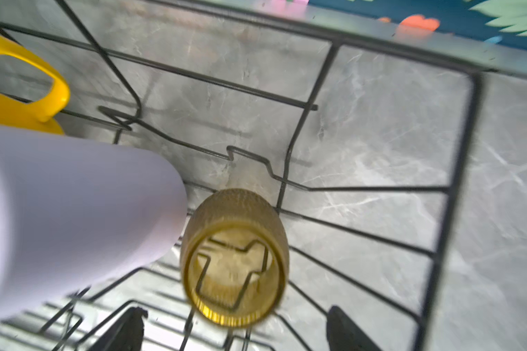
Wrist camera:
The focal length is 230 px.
To line the gripper up with the lilac tumbler at pixel (x=8, y=218), it needs to move 2.2 inches left.
